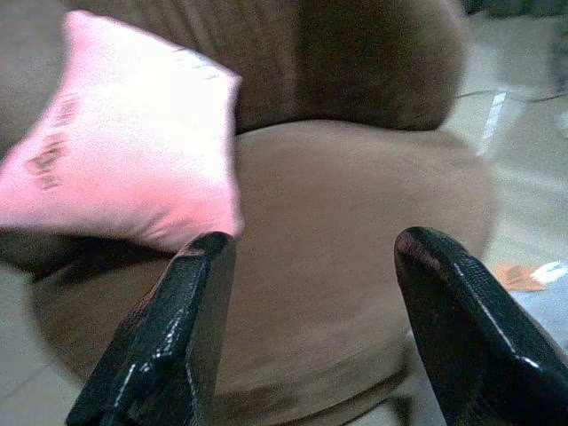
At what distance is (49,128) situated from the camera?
41.2 cm

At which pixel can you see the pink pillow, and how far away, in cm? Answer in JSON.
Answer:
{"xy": [114, 133], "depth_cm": 42.5}

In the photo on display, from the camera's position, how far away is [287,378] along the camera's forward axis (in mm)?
408

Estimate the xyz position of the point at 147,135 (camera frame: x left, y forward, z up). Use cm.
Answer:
(16.5, 44.2, 9.4)

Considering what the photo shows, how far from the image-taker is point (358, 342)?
16.54 inches

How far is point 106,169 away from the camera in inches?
15.77

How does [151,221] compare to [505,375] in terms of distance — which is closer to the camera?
[505,375]

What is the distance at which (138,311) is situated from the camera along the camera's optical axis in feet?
0.22

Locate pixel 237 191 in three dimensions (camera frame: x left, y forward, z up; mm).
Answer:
(73, 566, 34)

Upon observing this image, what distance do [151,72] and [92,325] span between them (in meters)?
0.35

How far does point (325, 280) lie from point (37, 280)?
1.346 feet

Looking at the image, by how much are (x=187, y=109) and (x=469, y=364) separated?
49.7 cm

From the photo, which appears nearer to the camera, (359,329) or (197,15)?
(359,329)

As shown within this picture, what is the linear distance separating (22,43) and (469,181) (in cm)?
68.6

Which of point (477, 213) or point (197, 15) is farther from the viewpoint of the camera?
point (197, 15)

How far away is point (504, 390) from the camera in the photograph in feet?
0.19

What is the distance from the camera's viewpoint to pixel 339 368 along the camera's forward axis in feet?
1.40

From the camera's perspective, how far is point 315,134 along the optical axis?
0.72 m
